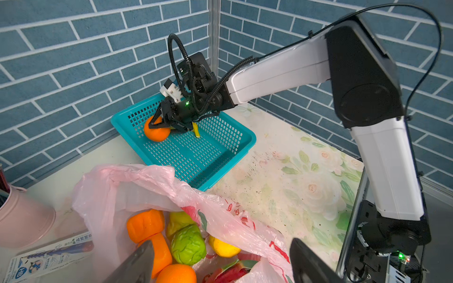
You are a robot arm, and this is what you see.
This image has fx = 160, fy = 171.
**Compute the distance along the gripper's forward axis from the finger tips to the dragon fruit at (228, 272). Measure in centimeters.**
10.4 cm

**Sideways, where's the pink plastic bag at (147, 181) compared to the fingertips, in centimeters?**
Left: 9.8 cm

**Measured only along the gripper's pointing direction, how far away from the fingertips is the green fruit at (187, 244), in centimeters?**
14.2 cm

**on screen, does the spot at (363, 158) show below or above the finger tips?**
Above

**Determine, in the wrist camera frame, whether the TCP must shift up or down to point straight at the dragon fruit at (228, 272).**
Down

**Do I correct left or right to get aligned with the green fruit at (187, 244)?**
Left

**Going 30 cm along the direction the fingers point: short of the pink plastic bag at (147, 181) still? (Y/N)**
N

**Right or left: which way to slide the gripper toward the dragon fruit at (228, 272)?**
Right

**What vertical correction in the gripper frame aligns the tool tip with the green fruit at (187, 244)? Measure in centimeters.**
Down: 19.6 cm

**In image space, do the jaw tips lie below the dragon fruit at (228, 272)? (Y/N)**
N

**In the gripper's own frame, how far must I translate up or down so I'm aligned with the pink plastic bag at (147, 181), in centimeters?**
Down: 4.0 cm

